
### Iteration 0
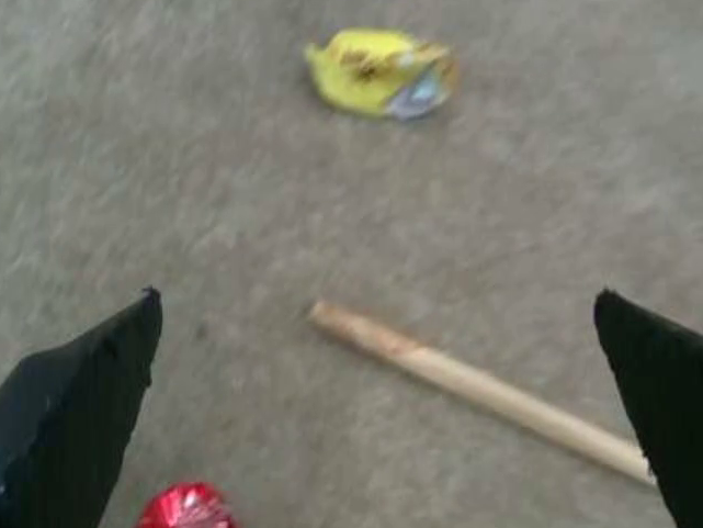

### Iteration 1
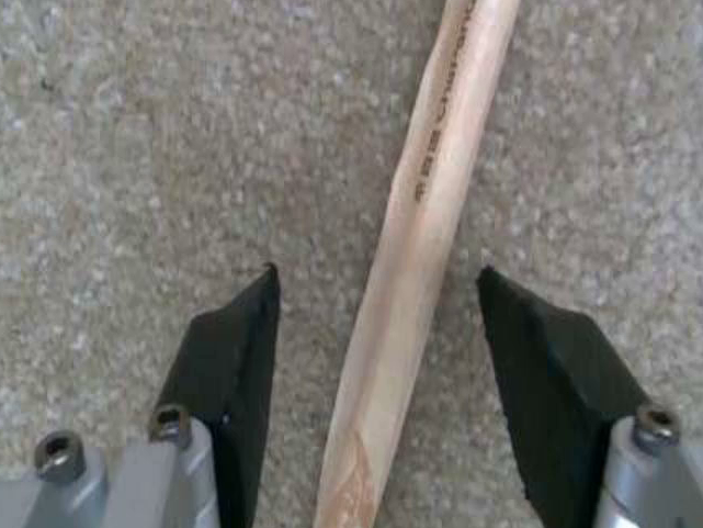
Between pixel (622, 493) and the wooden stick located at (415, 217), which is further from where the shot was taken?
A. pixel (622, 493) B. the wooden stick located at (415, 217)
B. the wooden stick located at (415, 217)

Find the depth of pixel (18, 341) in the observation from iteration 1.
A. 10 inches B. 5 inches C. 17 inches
B. 5 inches

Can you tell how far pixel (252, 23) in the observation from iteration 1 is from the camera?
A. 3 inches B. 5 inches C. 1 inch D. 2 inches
B. 5 inches

